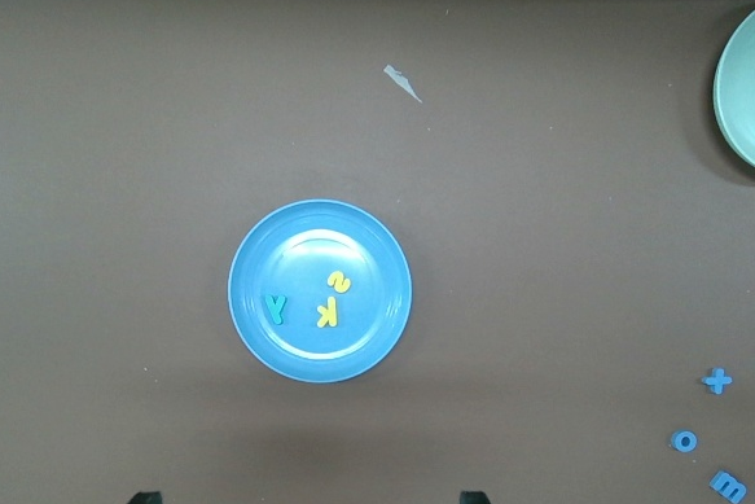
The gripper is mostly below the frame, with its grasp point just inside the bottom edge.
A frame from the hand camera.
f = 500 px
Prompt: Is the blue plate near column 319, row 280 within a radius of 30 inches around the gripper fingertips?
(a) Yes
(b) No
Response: (a) Yes

